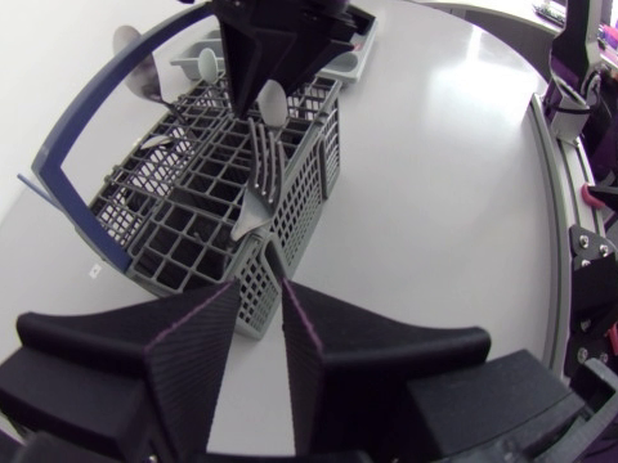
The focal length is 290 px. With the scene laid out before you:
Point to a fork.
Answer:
[265, 174]

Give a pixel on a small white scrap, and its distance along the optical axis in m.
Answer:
(95, 272), 0.290 m

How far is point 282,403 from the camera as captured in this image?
0.216 m

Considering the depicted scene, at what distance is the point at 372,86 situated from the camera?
0.420m

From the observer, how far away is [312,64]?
187 mm

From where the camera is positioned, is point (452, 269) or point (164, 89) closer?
point (452, 269)

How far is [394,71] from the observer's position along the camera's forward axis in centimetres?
44.3

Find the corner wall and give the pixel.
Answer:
(264,278)

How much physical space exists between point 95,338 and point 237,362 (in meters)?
0.225

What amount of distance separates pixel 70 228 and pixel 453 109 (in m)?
0.612

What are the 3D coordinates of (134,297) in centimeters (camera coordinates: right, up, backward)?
(-18.7, -7.6, -27.2)

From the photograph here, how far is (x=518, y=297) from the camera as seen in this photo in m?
0.238

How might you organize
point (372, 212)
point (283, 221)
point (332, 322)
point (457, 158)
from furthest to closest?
1. point (457, 158)
2. point (372, 212)
3. point (283, 221)
4. point (332, 322)

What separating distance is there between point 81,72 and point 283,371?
0.723m

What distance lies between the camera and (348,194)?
317mm

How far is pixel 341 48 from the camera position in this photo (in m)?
0.176

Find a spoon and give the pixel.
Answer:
(274, 104)

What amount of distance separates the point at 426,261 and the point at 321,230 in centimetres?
11.2

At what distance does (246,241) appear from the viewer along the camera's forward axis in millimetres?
162

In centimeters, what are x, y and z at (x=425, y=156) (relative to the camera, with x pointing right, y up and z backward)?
(14.8, 9.1, -33.7)

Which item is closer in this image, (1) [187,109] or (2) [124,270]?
(2) [124,270]
